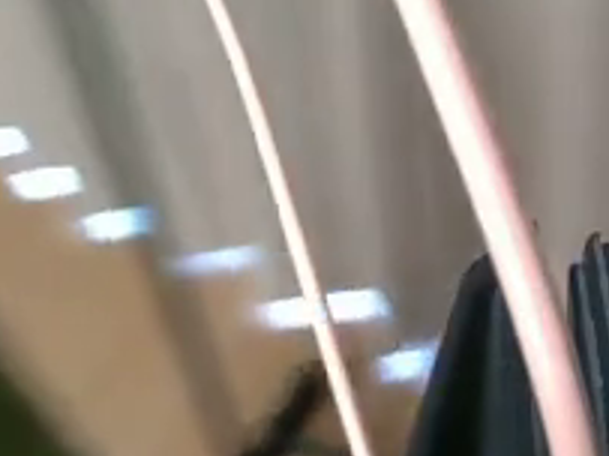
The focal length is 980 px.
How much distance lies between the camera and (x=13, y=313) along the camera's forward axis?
4.702ft

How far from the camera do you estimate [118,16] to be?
3.595 feet

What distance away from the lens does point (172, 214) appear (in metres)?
1.357

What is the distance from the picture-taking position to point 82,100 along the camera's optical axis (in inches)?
49.64

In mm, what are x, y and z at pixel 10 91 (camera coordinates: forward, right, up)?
(1293, -343, 160)

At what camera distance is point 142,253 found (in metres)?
1.446

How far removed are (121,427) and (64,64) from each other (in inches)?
17.52

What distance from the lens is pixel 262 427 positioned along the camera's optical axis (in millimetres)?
1250

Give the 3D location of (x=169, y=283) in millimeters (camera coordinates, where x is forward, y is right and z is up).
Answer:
(1415, -177, -80)

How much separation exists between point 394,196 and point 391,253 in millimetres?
112

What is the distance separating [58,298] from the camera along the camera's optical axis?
1431 millimetres

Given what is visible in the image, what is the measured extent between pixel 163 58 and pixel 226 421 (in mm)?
452

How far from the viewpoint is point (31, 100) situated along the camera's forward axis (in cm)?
129.5

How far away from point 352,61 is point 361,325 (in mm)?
445

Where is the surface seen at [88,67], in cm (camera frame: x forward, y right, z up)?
(118.2, -23.1, 17.6)

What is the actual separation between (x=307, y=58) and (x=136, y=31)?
21.7 centimetres

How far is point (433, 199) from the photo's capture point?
107.2cm
